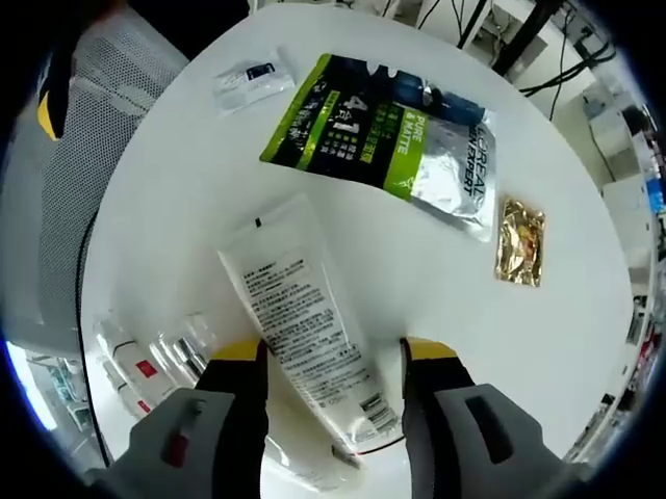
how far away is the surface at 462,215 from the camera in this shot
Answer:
That's 5.0 inches.
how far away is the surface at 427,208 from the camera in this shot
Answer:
That's 5.1 inches.
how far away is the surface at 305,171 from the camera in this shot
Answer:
That's 5.1 inches.
